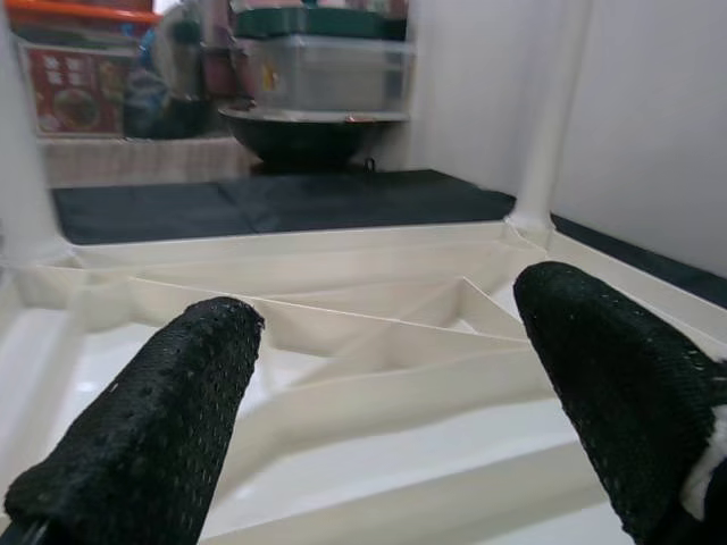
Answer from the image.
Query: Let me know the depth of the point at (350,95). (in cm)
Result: The depth is 93.3 cm.
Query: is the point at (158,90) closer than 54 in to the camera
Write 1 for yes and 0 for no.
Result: 1
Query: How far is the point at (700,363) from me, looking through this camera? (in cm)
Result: Maybe 6.3 cm.
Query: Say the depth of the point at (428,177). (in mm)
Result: The point at (428,177) sits about 865 mm away.
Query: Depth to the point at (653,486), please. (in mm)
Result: Roughly 64 mm from the viewpoint.
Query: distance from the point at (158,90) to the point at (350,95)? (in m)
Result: 0.482 m
